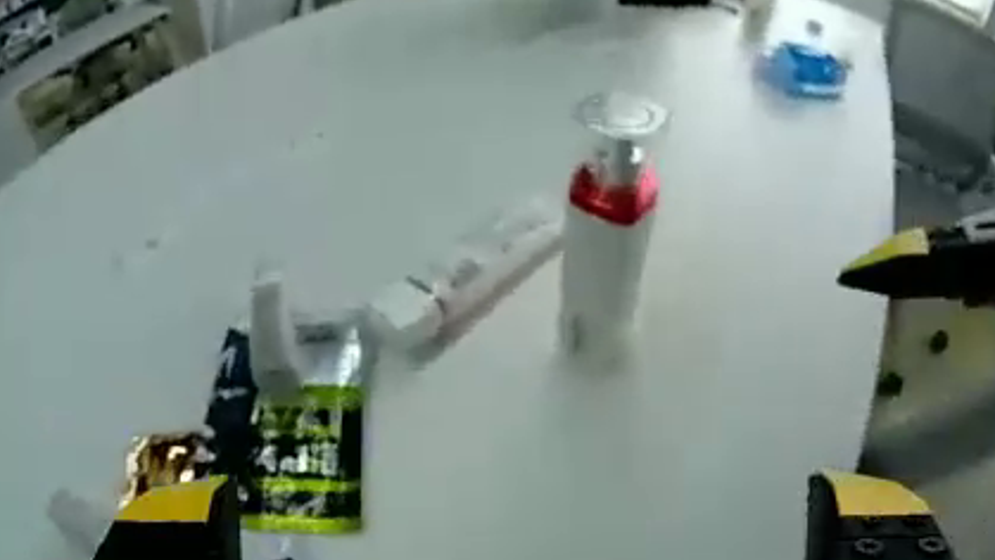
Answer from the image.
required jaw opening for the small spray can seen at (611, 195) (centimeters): 4
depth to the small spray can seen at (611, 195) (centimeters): 23
